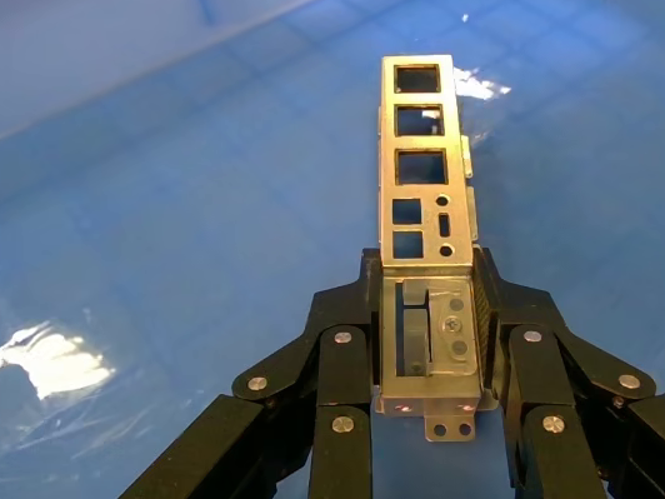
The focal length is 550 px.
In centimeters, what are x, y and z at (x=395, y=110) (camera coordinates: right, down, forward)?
(2.5, -5.3, 20.7)

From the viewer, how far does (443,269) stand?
0.164m

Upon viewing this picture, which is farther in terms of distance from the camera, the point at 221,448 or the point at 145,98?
the point at 145,98

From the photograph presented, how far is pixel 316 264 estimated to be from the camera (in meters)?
0.210

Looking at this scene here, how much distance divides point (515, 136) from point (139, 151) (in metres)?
0.166

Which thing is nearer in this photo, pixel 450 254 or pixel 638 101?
pixel 450 254

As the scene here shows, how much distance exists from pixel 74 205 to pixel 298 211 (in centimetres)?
9.4

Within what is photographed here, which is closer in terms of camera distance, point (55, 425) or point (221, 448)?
point (221, 448)

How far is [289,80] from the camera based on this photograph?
271mm

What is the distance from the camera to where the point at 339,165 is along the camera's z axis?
23.7cm

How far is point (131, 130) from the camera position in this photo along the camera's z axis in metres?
0.262

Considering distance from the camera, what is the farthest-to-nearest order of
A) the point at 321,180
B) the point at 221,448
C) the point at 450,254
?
the point at 321,180 → the point at 450,254 → the point at 221,448

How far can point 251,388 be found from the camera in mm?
111

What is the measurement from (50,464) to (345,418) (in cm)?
12.9

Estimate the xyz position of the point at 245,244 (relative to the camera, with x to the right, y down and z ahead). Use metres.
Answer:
(-0.033, -0.002, 0.220)

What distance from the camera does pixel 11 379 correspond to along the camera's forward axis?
0.652ft

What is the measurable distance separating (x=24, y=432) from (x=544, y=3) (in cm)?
30.3

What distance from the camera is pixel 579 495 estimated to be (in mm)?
78

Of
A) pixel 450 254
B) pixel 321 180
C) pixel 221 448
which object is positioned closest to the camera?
pixel 221 448

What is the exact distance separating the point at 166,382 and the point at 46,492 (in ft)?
0.152

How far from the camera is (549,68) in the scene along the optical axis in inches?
9.99

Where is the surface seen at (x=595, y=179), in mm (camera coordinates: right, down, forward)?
(108, -29, 213)

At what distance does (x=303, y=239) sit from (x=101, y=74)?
0.142m
